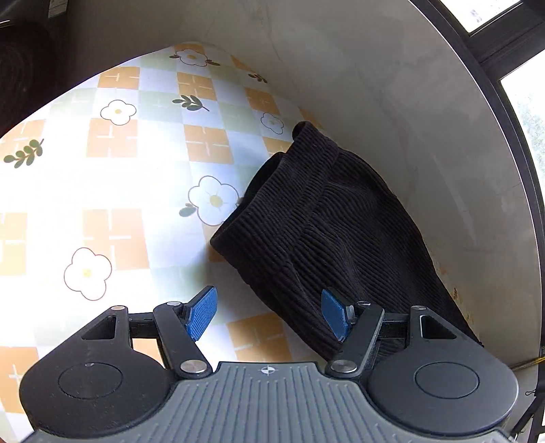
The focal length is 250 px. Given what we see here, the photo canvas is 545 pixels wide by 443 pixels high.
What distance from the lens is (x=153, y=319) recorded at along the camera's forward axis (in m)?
0.09

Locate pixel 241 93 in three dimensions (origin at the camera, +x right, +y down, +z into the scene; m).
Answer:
(-0.050, -0.213, 0.356)

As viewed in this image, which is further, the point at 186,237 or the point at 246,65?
the point at 246,65

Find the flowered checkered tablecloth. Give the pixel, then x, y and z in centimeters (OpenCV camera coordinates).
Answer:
(119,191), at (-13.7, -3.3, 19.5)

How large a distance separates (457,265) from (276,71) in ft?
2.12

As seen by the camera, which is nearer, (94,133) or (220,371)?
(220,371)

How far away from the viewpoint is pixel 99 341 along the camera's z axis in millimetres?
60

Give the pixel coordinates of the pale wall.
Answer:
(375,85)

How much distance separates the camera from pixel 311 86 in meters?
0.42

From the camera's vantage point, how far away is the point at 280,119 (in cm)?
38.2

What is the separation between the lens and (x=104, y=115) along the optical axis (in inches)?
8.13

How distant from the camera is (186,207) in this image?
229 millimetres

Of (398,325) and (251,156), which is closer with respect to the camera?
(398,325)

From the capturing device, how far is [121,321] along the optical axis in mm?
76

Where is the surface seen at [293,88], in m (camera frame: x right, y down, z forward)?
(0.040, -0.270, 0.435)

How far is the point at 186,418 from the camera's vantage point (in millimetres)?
40

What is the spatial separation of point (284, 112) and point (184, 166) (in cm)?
22.9

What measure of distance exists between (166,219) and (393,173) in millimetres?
457

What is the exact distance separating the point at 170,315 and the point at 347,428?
7.5 centimetres
